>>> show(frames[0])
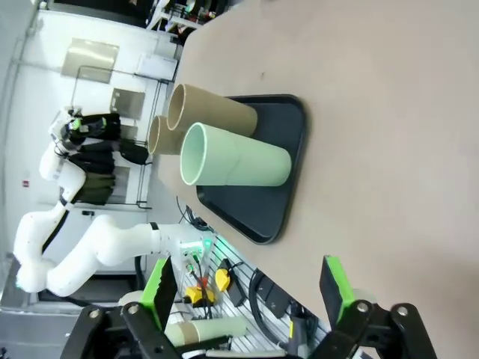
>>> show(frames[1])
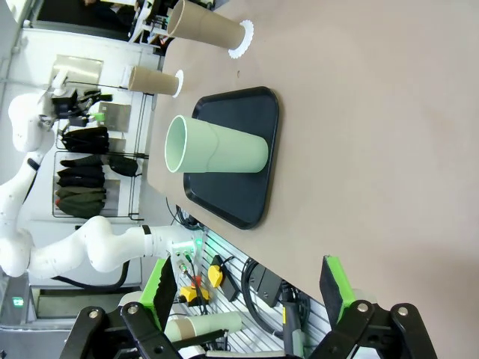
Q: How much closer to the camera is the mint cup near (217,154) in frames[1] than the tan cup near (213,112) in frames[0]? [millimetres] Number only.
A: 61
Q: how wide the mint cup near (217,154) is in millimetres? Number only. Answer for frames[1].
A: 74
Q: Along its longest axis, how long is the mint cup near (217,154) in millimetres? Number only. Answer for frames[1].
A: 171
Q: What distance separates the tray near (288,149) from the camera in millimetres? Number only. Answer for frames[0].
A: 441
